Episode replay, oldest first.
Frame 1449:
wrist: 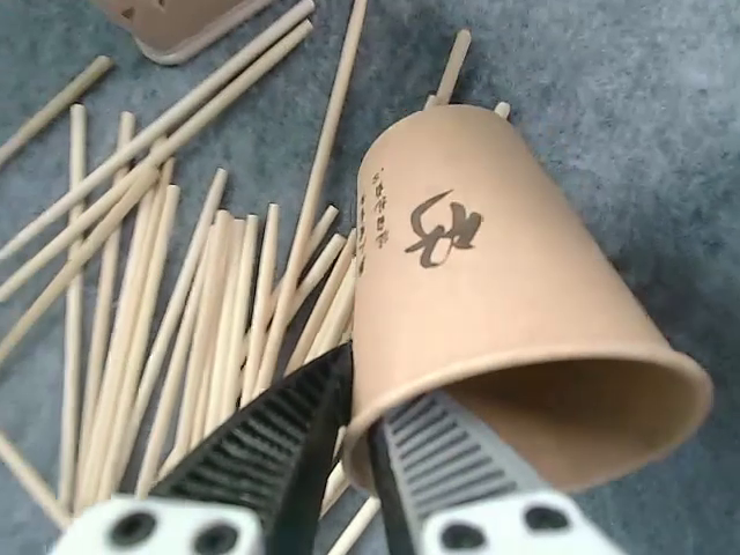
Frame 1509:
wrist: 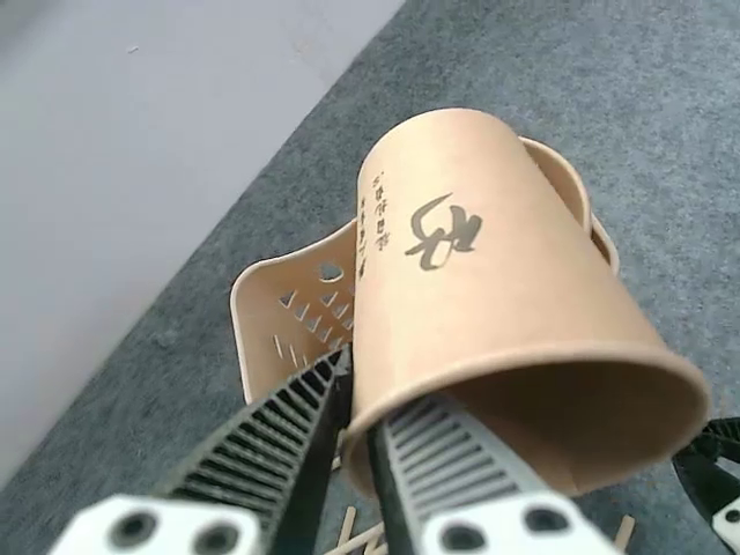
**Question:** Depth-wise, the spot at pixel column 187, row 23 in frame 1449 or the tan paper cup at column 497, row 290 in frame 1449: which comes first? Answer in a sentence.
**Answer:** The tan paper cup at column 497, row 290 in frame 1449 sits closer.

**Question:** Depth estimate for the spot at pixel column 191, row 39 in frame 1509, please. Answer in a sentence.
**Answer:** I'd say 0.435 metres.

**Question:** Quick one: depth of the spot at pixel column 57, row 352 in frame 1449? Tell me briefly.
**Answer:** Approximately 0.231 metres.

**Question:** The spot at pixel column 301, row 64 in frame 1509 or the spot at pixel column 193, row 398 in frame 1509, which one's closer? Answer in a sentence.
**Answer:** That would be the spot at pixel column 193, row 398 in frame 1509.

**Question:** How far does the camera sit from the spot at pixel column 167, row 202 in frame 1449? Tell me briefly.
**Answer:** Depth: 0.223 metres.

